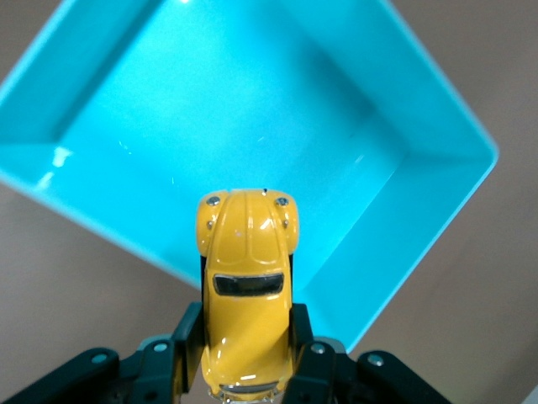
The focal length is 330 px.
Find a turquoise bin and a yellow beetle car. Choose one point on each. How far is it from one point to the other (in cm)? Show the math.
Turquoise bin: at (143, 105), depth: about 29.3 cm
Yellow beetle car: at (247, 229), depth: about 14.2 cm
Offset across the image: about 14.5 cm
Depth offset = 29.3 - 14.2 = 15.1 cm
Straight-line distance = sqrt(offset across the image^2 + depth offset^2) = sqrt(14.5^2 + 15.1^2) = 20.9 cm
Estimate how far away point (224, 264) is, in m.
0.14
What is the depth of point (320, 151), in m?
0.36
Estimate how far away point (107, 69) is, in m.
0.27
